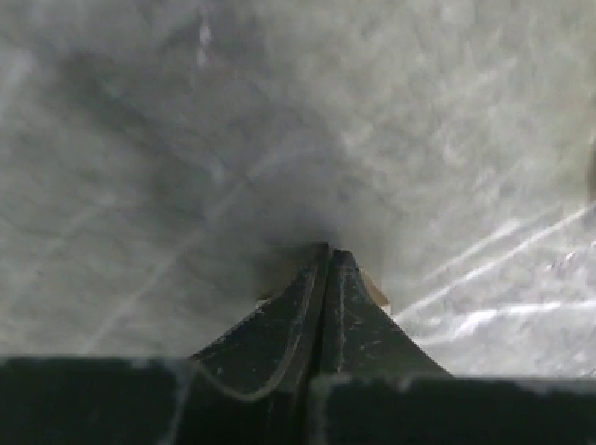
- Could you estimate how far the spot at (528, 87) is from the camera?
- 5.4 inches.
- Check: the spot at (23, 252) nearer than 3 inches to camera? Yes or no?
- No
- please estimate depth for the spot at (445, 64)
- 4.9 inches.
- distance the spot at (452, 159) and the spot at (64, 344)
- Around 4.0 inches.
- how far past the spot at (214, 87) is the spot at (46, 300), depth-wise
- About 0.9 inches further away.
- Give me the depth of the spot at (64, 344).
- The camera is 5.6 inches from the spot at (64, 344).
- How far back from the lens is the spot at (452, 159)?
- That's 5.7 inches.
